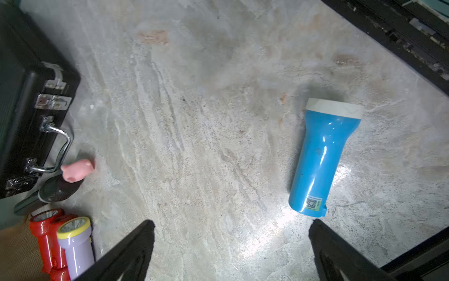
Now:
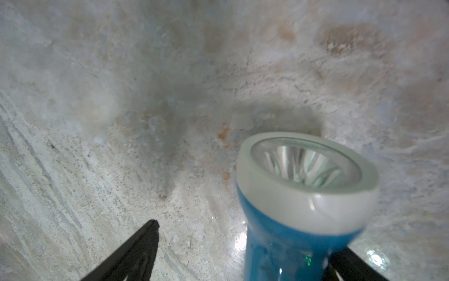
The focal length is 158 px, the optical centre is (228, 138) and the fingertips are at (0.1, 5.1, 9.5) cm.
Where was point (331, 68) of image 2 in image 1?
[337, 71]
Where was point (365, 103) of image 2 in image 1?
[352, 87]
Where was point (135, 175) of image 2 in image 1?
[229, 118]
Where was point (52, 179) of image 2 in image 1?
[175, 119]
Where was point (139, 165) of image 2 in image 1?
[233, 112]
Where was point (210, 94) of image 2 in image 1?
[279, 78]
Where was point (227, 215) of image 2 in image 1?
[277, 143]
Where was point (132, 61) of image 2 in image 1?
[243, 60]
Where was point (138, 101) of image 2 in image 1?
[241, 79]
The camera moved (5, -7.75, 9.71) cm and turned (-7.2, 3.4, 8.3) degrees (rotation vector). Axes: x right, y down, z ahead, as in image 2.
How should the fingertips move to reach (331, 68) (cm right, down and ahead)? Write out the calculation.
Match in image 1: (337, 71)
Lens distortion: small, but non-square pixels can throw off triangulation
Estimated depth ≈ 7.6 cm
Right of the camera ≈ 5.0 cm
Down from the camera ≈ -3.2 cm
Offset = (right, down, depth) − fingertips = (5.0, -3.2, 7.6) − (0.1, 5.1, 9.5) = (4.9, -8.3, -1.9) cm
Is that point where the fingertips would close? no
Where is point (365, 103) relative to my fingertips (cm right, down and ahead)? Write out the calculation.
Match in image 1: (352, 87)
Lens distortion: small, but non-square pixels can throw off triangulation
Estimated depth ≈ 7.6 cm
Right of the camera = (x − centre x) × depth ÷ focal length = (365 − 228) × 7.6 ÷ 158 = 6.6 cm
Down from the camera = (y − centre y) × depth ÷ focal length = (103 − 138) × 7.6 ÷ 158 = -1.7 cm
Offset = (right, down, depth) − fingertips = (6.6, -1.7, 7.6) − (0.1, 5.1, 9.5) = (6.5, -6.8, -1.9) cm
Is that point where the fingertips would close? no
